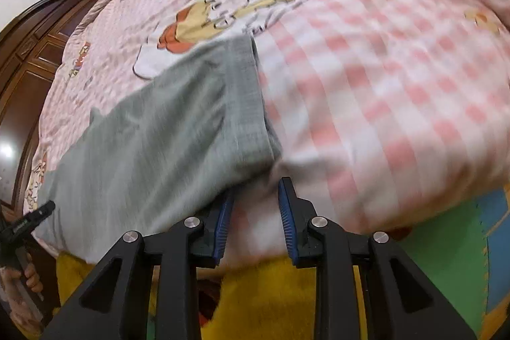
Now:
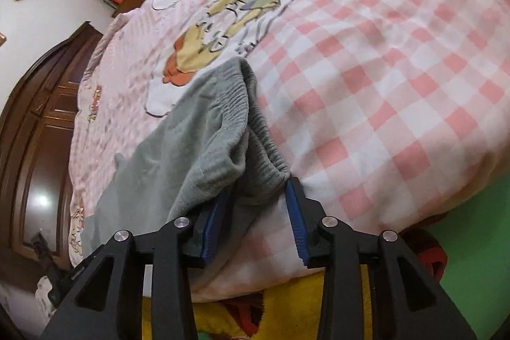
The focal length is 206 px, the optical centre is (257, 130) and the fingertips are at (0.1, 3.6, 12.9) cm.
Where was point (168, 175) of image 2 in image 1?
[148, 134]
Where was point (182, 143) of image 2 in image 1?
[172, 104]
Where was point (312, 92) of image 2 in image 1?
[314, 76]
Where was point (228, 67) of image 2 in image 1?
[239, 41]
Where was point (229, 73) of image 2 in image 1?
[239, 46]
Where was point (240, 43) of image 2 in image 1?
[248, 25]
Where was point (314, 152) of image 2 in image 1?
[307, 130]
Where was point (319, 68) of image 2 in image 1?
[324, 58]
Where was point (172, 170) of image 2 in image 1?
[154, 130]
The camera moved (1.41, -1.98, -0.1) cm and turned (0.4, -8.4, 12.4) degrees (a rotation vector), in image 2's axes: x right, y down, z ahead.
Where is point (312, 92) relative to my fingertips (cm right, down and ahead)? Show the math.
Match in image 1: (314, 76)
Lens distortion: small
With the camera's turn undone = (314, 76) rotated by (-0.4, 8.4, -12.4) degrees = (334, 60)
Shift in y = 60 - 92 = -32 px
Pixels from centre = 60 - 130 = -70 px
Depth = (focal length * move down - pixels from centre * move ahead) / shift = (206 * (-1.98) - (-70) * (-0.1)) / (-32) = (-407.88 - 7) / (-32) = -414.88 / (-32) = 13.0 cm
Right of the camera ~ 3.6 cm
Down from the camera ~ -2.5 cm
From the fingertips = (right, down, depth) - fingertips = (3.6, -2.5, 13.0) - (0.1, 3.6, 12.9) = (3.5, -6.1, 0.1) cm
If I closed now, would that point be between the fingertips? no
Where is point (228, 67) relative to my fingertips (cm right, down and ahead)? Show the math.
Match in image 1: (239, 41)
Lens distortion: too large to triangulate
Depth by eye ~ 15.6 cm
Right of the camera ~ -2.3 cm
Down from the camera ~ -4.9 cm
From the fingertips = (right, down, depth) - fingertips = (-2.3, -4.9, 15.6) - (0.1, 3.6, 12.9) = (-2.4, -8.5, 2.7) cm
If I closed now, would that point be between the fingertips? no
